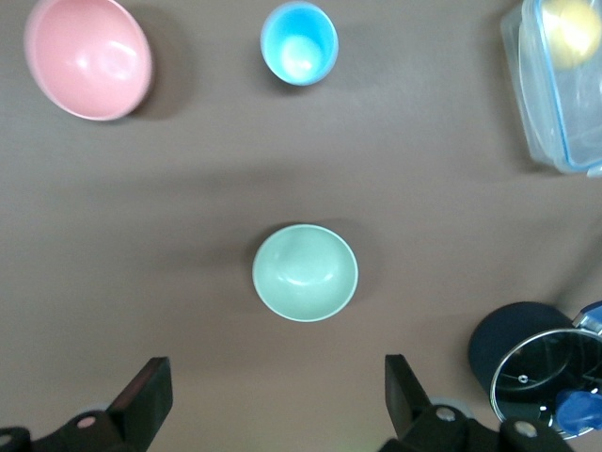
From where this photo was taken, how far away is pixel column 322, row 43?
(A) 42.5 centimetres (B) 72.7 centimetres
(A)
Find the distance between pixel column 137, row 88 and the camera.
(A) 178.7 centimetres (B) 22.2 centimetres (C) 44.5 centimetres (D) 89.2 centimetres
(C)
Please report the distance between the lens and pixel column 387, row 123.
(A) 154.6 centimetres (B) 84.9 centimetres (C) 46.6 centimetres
(C)
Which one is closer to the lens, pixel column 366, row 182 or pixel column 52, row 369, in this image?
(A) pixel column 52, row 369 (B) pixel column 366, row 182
(B)
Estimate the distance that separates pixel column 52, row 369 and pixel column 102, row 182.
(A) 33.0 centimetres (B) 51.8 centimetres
(A)
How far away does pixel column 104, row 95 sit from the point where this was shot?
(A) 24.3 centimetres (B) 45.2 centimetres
(B)
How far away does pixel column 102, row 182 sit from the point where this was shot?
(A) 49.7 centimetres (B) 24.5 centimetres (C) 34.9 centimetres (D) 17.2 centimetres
(A)
